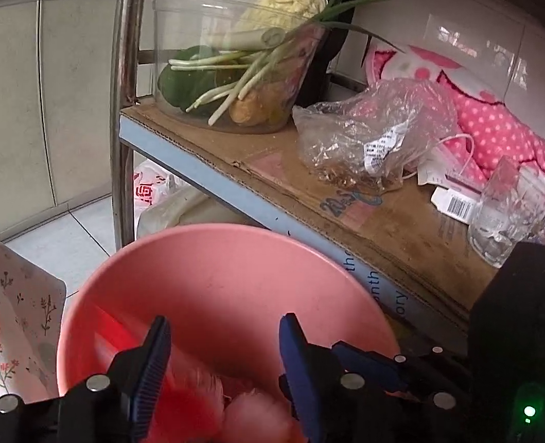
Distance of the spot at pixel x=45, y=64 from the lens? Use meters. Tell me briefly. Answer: The camera sees the spot at pixel x=45, y=64 at a depth of 0.575 meters.
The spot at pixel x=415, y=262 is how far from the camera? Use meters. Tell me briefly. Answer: The distance between the lens and the spot at pixel x=415, y=262 is 0.240 meters.
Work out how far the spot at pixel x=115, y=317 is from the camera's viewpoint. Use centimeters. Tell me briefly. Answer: The spot at pixel x=115, y=317 appears at a camera distance of 19.9 centimeters.
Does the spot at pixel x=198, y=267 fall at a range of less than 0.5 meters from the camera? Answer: Yes
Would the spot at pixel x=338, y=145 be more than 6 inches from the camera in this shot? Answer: Yes
